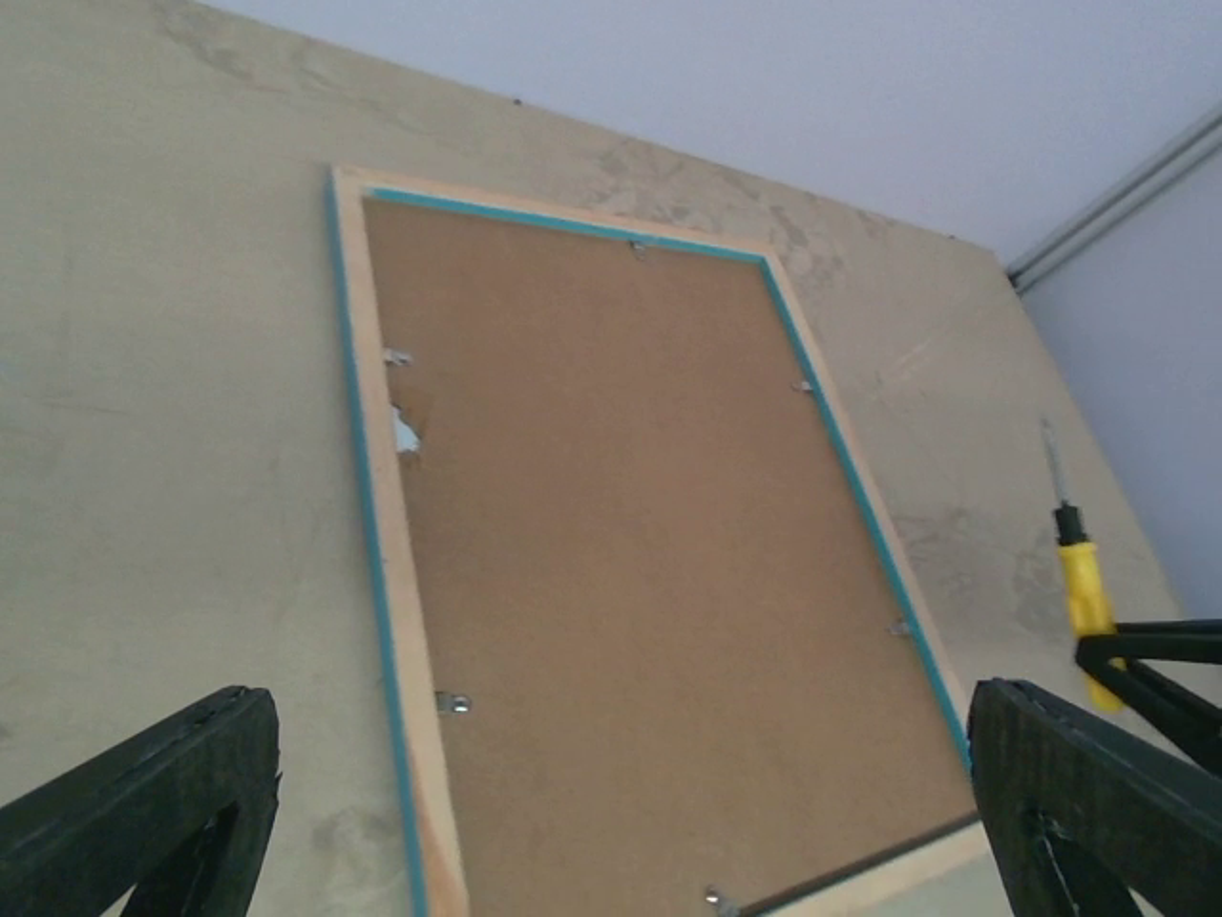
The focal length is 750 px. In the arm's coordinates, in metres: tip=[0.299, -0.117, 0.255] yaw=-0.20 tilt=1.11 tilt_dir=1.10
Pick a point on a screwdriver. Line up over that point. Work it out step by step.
Screwdriver: at (1089, 602)
Where the gripper would land: (324, 878)
Offset right in the picture ~ 0.309 m
Offset up in the picture ~ 0.116 m
Picture right, in the arm's axes = (cos(yaw), sin(yaw)) = (cos(-0.20), sin(-0.20)) = (0.980, -0.199)
Picture up, in the arm's axes = (-sin(yaw), cos(yaw)) = (0.199, 0.980)
Move = offset right * picture right + offset up * picture up = 0.309 * (0.980, -0.199) + 0.116 * (0.199, 0.980) = (0.326, 0.052) m
Target = tip + move = (0.299, -0.117) + (0.326, 0.052) = (0.625, -0.065) m
Length of the move = sqrt(0.326**2 + 0.052**2) = 0.330 m
Lined up to begin with (within 0.02 m)? 0.330 >= 0.02, so no
